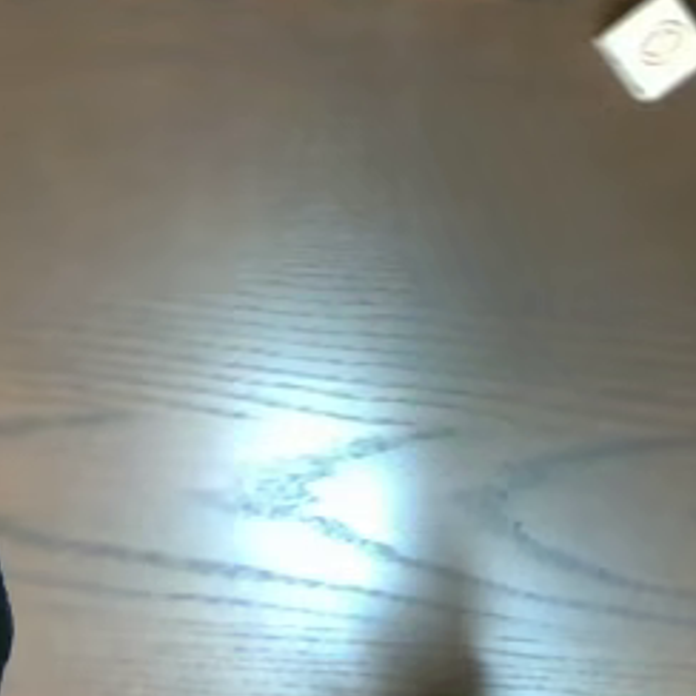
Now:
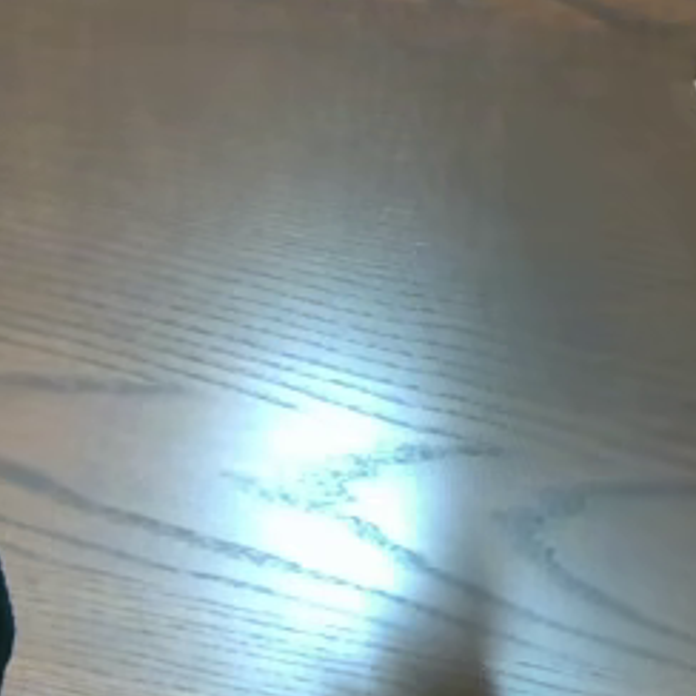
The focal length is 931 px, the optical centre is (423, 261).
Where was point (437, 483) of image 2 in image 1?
[397, 472]
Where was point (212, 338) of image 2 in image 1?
[152, 358]
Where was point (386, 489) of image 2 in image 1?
[347, 485]
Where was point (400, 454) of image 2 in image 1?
[356, 449]
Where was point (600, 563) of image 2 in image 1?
[567, 529]
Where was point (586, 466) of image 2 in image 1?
[540, 436]
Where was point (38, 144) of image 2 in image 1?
out of view
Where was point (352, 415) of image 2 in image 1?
[303, 416]
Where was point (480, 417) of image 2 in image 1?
[430, 402]
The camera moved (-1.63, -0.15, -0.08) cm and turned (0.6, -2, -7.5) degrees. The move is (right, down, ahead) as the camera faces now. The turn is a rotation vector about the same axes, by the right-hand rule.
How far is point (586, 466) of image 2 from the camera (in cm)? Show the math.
Same point in image 1: (540, 436)
Lens distortion: small
Corrected for the turn = (540, 436) rotated by (-0.6, 2, 7.5) degrees = (549, 463)
Parallax in x = 549 - 586 = -37 px
Pixels from centre = 549 - 423 = 126 px
Depth = (focal length * move right - pixels from centre * move ahead) / parallax = (931 * (-1.63) - 126 * (-0.08)) / (-37) = (-1517.53 - (-10.08)) / (-37) = -1507.45 / (-37) = 40.7 cm
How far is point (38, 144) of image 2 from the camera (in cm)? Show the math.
Same point in image 1: out of view, so can't triangulate
Depth ~ 40.5 cm
